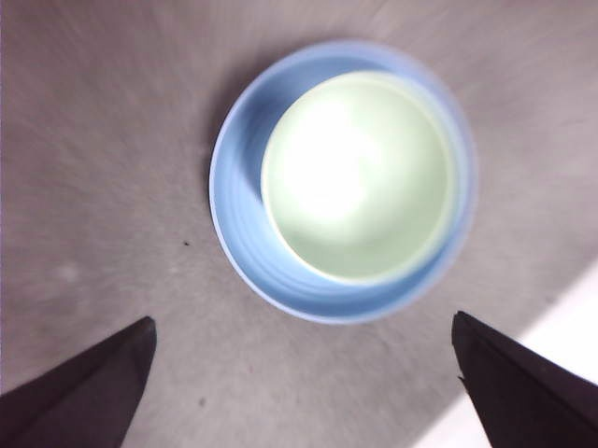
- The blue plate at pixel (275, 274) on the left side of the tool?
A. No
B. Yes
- B
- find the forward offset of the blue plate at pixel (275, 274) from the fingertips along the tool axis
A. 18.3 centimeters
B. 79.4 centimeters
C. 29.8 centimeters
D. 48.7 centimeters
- A
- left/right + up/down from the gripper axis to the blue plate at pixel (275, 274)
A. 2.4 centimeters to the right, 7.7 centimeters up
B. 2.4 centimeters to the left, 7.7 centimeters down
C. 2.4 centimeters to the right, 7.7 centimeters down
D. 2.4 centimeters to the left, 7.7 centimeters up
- B
